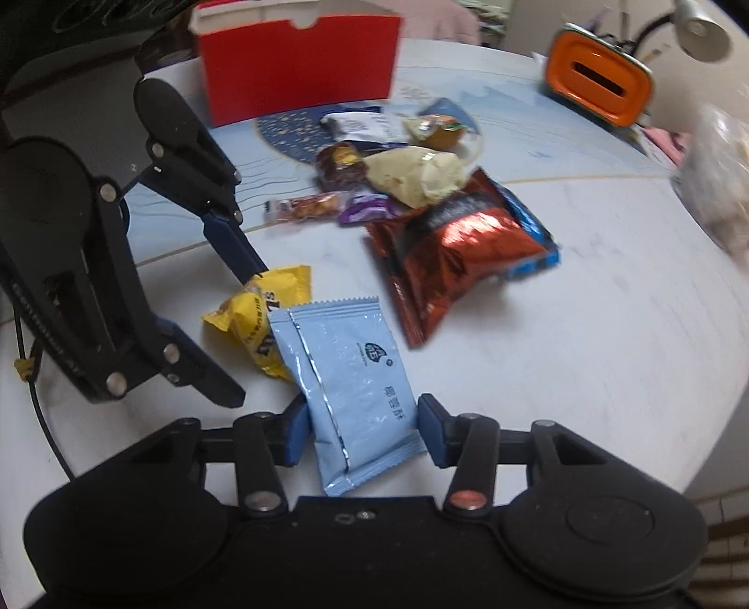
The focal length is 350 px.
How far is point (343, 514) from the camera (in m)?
0.054
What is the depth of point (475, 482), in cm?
6.3
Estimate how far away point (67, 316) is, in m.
0.073
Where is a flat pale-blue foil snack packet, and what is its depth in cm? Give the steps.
Position in the image: (347, 374)
Edge pixels: (323, 302), (379, 474)
Size in pixels = √((379 - 323)² + (474 - 302)²) = 181 px
True size ≈ 7.5 cm
Depth = focal length × true size / size in pixels = 350 × 7.5 / 181 = 14.5 cm
